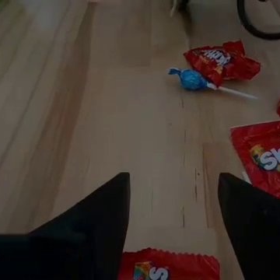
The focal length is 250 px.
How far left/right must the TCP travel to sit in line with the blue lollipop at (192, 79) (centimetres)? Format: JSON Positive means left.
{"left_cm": -2.6}
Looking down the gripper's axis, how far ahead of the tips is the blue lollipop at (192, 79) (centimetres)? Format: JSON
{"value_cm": 15.7}
